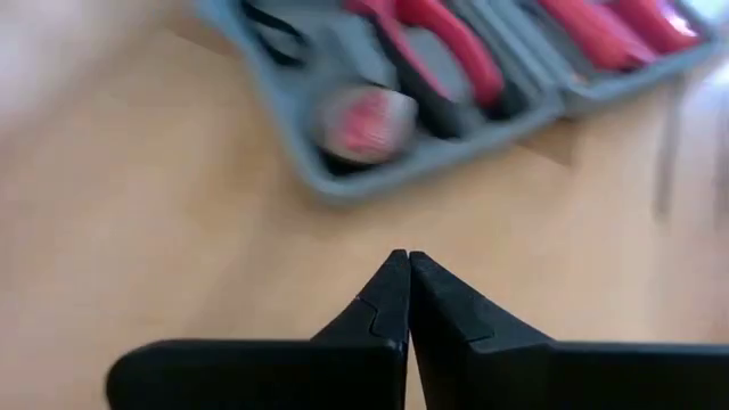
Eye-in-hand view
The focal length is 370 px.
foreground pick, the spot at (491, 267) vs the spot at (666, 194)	The spot at (491, 267).
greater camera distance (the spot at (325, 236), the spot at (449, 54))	The spot at (449, 54).
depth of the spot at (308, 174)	6.0 inches.
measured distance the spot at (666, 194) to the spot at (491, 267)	4.3 inches.
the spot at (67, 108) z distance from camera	6.1 inches.
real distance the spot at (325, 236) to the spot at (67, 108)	4.9 inches.
